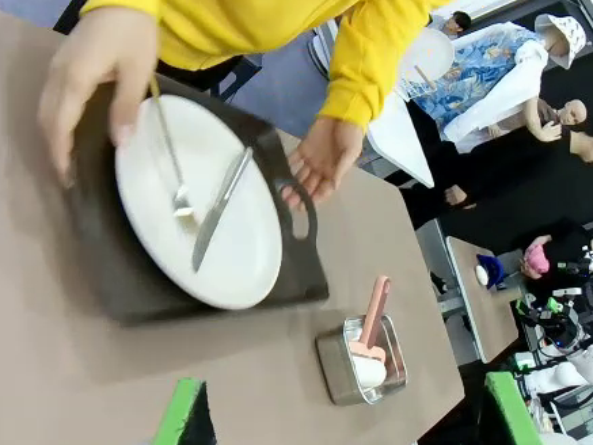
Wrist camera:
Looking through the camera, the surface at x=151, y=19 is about 16.1 in away.
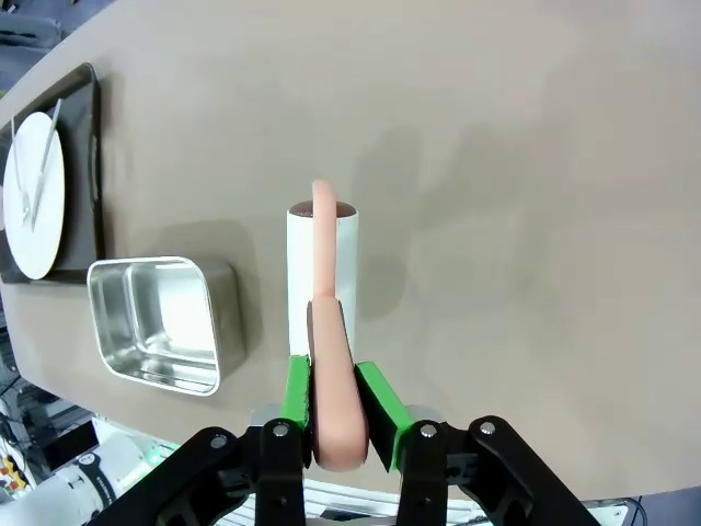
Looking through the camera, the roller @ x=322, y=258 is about 7.4 in away.
